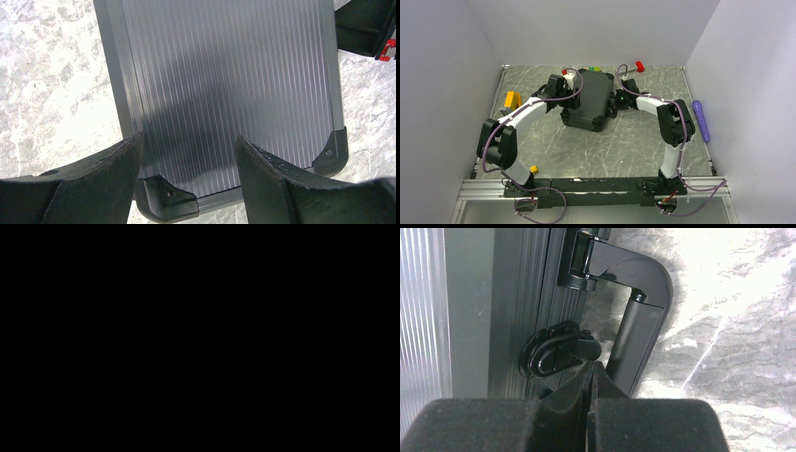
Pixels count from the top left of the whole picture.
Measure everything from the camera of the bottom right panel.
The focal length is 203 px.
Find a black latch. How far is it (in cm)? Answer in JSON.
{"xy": [556, 350], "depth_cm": 12.1}
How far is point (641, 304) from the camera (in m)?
0.120
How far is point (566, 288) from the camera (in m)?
0.121
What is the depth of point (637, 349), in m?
0.135
